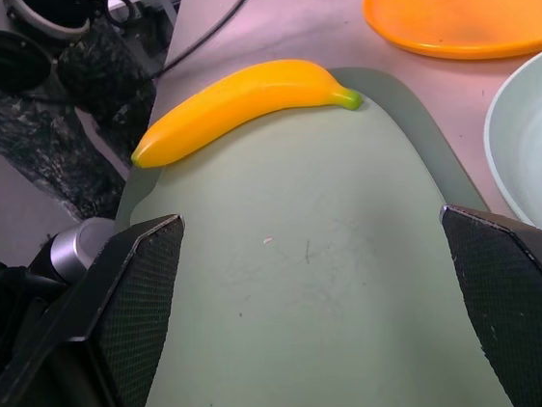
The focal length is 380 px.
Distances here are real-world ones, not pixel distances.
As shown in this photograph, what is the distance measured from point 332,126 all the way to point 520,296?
0.634ft

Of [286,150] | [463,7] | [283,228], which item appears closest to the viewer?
[283,228]

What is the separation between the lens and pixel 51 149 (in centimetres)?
63.0

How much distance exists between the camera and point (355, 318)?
0.544ft

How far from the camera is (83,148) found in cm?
68.2

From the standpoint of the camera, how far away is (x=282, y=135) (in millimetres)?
262

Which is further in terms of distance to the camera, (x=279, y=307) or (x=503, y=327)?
(x=279, y=307)

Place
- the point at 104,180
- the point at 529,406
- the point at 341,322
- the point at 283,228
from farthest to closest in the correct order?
the point at 104,180, the point at 283,228, the point at 341,322, the point at 529,406

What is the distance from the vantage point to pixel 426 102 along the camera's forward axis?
24.1cm

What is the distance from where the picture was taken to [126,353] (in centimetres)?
6.7

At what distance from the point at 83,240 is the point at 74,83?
457 mm

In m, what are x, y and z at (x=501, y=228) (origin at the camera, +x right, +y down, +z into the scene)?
(0.046, 0.005, 0.075)

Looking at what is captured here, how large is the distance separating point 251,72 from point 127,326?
0.744 ft

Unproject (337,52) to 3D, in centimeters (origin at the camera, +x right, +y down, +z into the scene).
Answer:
(5.5, -12.5, 31.2)

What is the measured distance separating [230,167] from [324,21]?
0.19 m

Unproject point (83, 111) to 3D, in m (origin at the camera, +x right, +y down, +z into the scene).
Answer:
(-0.384, -0.189, 0.778)

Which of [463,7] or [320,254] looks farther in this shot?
[463,7]

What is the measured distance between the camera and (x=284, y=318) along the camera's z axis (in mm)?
177

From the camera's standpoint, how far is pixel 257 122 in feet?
0.90

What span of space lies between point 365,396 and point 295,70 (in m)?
0.20

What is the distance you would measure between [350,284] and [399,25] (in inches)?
8.69

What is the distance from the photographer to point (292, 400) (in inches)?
6.03

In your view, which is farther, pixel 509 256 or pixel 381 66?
pixel 381 66
